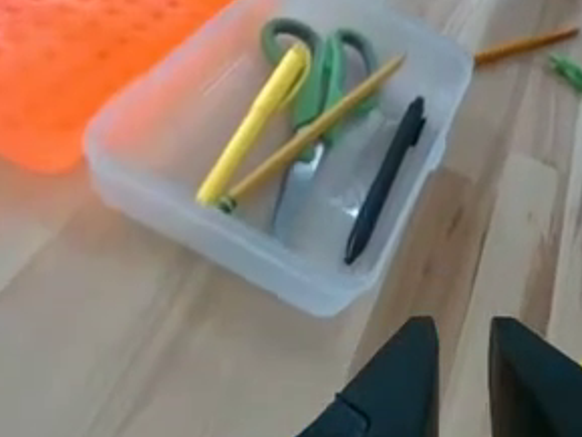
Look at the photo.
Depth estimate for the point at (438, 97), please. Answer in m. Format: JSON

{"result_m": 0.404}

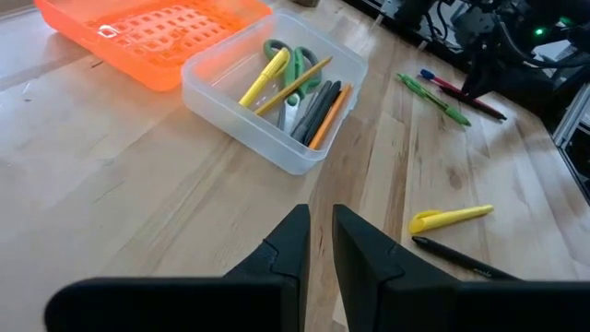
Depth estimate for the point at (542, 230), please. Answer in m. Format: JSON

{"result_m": 0.358}

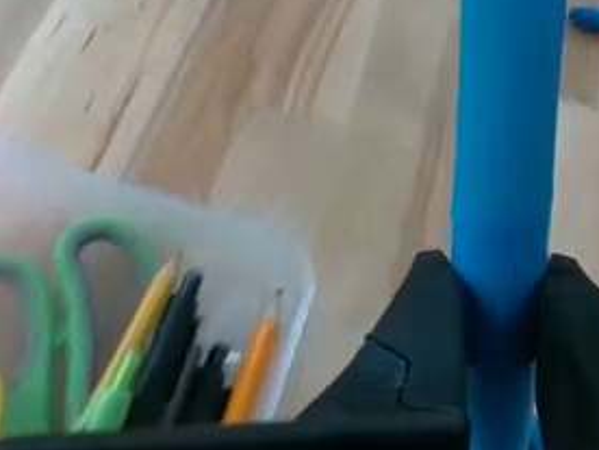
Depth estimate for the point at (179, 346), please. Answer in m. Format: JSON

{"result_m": 0.251}

